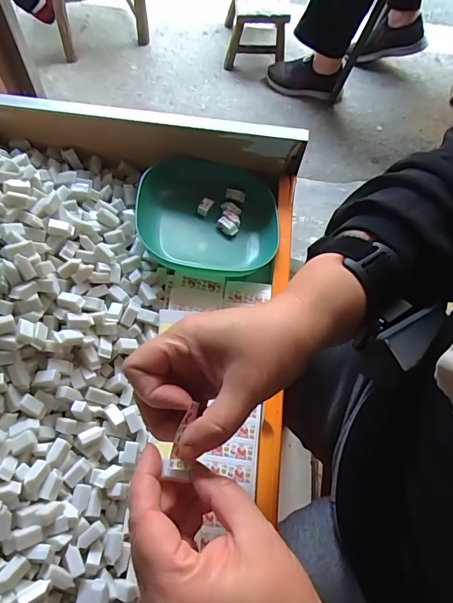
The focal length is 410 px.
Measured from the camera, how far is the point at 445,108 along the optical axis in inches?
57.49

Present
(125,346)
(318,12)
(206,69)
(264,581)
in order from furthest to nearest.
(206,69)
(318,12)
(125,346)
(264,581)

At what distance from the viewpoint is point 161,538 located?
7.08 inches

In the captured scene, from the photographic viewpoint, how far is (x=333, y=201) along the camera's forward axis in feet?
3.745

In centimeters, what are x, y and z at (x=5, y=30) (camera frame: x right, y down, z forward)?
(-42.6, -51.6, 79.3)

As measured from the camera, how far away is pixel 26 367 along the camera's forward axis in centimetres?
30.9

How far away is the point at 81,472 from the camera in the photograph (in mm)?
300

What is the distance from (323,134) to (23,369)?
123.5 cm

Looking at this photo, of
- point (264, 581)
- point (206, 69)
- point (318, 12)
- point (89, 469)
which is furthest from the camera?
point (206, 69)

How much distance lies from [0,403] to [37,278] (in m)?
0.100

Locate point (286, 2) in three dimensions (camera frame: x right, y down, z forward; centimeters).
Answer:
(17.2, -88.3, 128.4)

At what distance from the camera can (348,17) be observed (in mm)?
1211

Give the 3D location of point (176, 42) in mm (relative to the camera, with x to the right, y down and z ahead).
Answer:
(-175, -864, 1419)

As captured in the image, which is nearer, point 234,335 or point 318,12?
point 234,335

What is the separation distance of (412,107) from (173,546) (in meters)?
1.619

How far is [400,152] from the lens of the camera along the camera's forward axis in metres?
1.335

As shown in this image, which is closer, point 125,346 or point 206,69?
point 125,346

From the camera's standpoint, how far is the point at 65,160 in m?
0.431

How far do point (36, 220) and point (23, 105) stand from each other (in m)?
0.130

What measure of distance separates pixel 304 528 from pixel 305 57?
4.485 feet

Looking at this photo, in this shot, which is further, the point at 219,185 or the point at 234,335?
the point at 219,185

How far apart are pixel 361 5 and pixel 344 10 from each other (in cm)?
4.5

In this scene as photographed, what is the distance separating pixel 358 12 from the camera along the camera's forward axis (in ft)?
3.928
